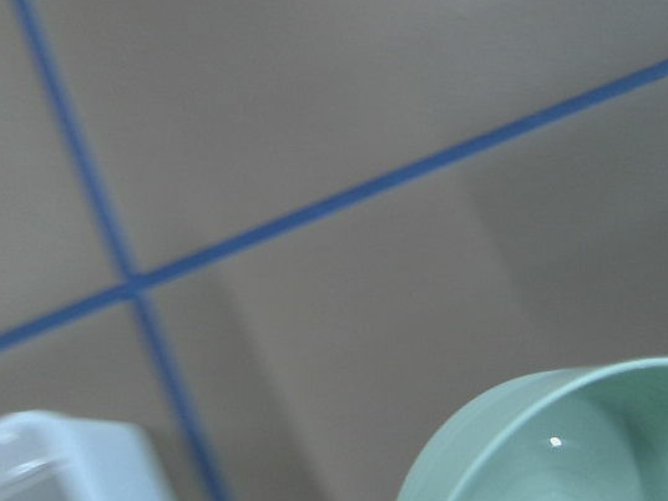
Question: Taking depth into account, what's the distance between the spot at 322,450 and the spot at 133,28?
Answer: Roughly 0.258 m in a straight line.

Question: Taking depth into account, what's the distance between the spot at 621,464 and the spot at 207,244?
Answer: Roughly 0.219 m in a straight line.

Question: Taking depth into account, what's the distance between the spot at 239,472 and the spot at 367,415?
Answer: Roughly 0.070 m in a straight line.

Question: Tell me the distance from the camera to the spot at 140,247.
Answer: Close to 0.313 m.

Question: checking depth order, the spot at 239,472 or the spot at 621,464 nearer the camera?
Answer: Pretty sure it's the spot at 621,464.

Question: what is distance of the spot at 367,415 to the camera
Answer: Estimated at 0.300 m.

Question: Depth reading at the spot at 322,450?
Answer: Roughly 0.296 m.

Question: Estimate how far from the lens the spot at 133,28 is.
Answer: Approximately 0.337 m.

